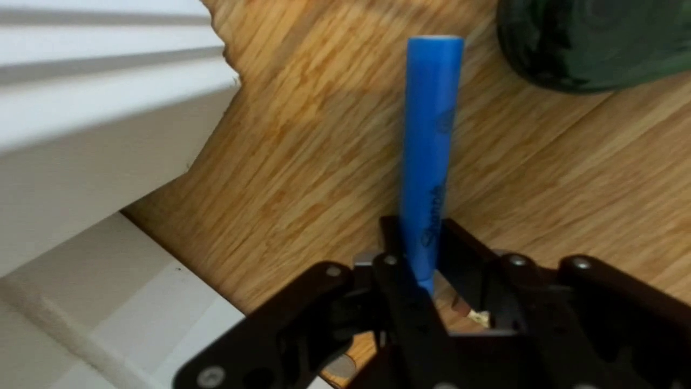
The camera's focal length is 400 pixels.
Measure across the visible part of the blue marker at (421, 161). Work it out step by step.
Actual span ≈ 1.6 cm
Edges: (402, 159), (447, 165)
Span in the image = sqrt((447 - 402)^2 + (165 - 159)^2) = 45 px
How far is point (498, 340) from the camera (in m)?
0.093
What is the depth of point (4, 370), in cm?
14.0
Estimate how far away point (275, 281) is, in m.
0.202
